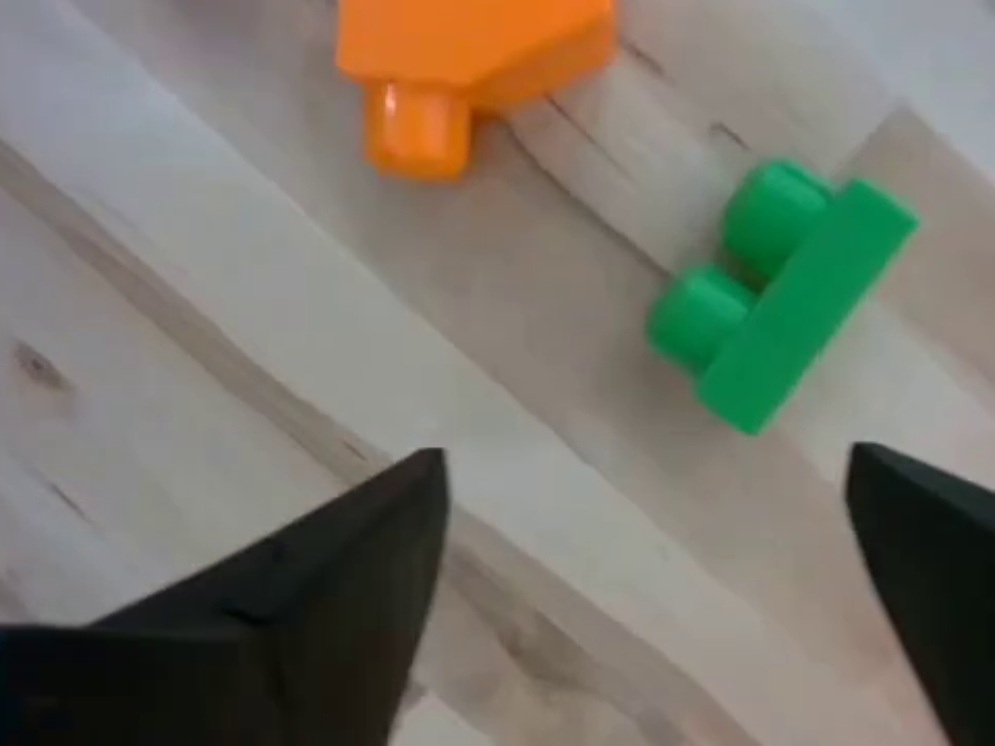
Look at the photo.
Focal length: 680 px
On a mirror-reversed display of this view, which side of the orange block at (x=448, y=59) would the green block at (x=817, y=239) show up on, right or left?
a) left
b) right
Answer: a
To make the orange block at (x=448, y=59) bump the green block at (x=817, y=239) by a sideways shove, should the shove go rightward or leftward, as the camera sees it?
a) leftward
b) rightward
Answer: b
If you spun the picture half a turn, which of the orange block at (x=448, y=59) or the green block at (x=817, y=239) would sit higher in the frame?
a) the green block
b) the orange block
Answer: a
